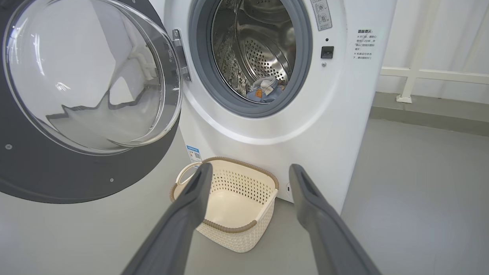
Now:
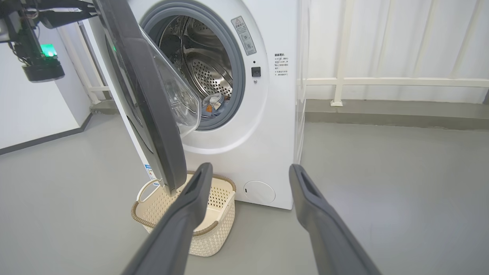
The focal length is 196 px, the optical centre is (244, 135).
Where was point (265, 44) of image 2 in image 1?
[346, 17]
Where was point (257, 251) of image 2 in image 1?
[297, 258]
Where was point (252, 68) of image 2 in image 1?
[323, 48]
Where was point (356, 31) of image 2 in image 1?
[444, 13]
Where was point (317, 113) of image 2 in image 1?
[378, 108]
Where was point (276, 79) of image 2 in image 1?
[354, 63]
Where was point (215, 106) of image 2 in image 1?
[265, 91]
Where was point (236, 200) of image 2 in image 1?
[277, 199]
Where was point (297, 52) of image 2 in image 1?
[390, 29]
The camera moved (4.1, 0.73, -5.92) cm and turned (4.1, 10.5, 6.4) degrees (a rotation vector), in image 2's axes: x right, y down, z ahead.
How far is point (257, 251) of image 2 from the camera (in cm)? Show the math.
Same point in image 1: (297, 258)
Lens distortion: small
With the camera's turn undone = (297, 258) rotated by (-4.1, -10.5, -6.4) degrees = (276, 268)
Shift in x = 276 − 257 = 19 px
Pixels from centre = 276 − 244 = 32 px
Depth = (focal length × move right − pixels from centre × move ahead) / shift = (196 × 4.1 − 32 × (-5.92)) / 19 = (803.6 − (-189.44)) / 19 = 993.04 / 19 = 52.3 cm
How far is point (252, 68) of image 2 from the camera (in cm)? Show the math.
Same point in image 1: (323, 48)
Lens distortion: small
With the camera's turn undone = (323, 48) rotated by (-4.1, -10.5, -6.4) degrees = (274, 62)
Shift in x = 274 − 252 = 22 px
Pixels from centre = 274 − 244 = 30 px
Depth = (focal length × move right − pixels from centre × move ahead) / shift = (196 × 4.1 − 30 × (-5.92)) / 22 = (803.6 − (-177.6)) / 22 = 981.2 / 22 = 44.6 cm
